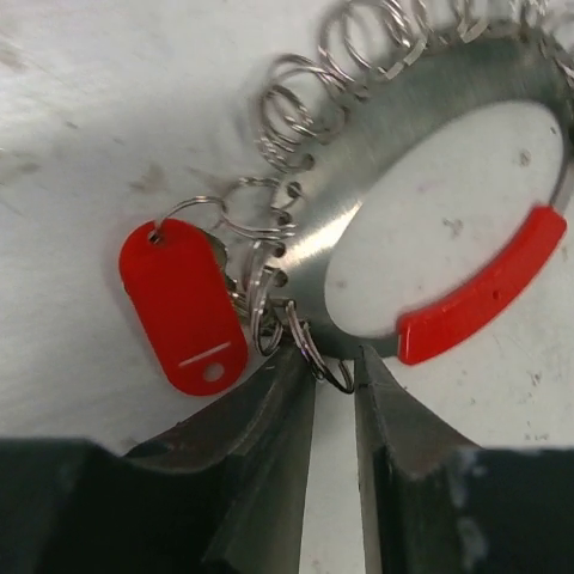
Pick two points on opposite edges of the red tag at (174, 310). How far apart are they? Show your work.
Real span ≈ 2.2 cm
Edge pixels: (143, 324), (226, 289)
Span in pixels = √((226 - 143)² + (324 - 289)²) = 90 px
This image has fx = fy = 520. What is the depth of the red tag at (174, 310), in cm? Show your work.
Depth = focal length × real span / span in pixels = 520 × 2.2 / 90 = 12.7 cm
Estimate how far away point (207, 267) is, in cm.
12.9
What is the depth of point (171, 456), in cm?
6.8
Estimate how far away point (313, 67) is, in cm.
13.6
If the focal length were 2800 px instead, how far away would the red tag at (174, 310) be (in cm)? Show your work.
Depth = focal length × real span / span in pixels = 2800 × 2.2 / 90 = 68.4 cm
